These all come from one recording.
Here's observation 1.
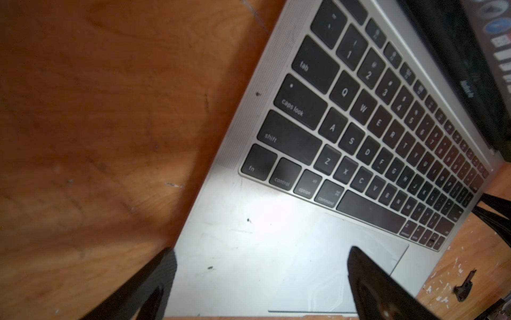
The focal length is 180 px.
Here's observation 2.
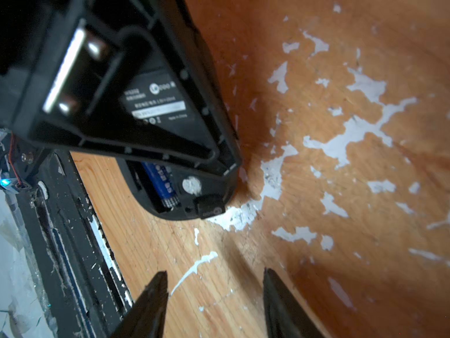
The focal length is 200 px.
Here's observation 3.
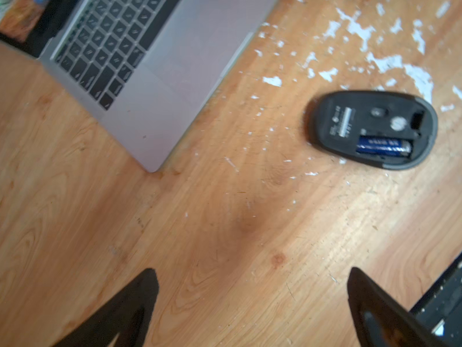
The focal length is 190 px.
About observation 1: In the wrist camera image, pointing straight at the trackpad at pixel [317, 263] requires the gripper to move down.
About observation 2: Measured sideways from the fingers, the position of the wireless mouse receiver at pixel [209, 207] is 0.4 centimeters left.
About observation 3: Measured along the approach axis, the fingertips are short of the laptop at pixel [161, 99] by 16.8 centimeters.
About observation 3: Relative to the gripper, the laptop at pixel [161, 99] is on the left.
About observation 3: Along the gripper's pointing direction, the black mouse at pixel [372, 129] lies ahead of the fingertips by 9.5 centimeters.
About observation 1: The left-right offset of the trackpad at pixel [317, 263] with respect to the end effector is 4.8 centimeters right.
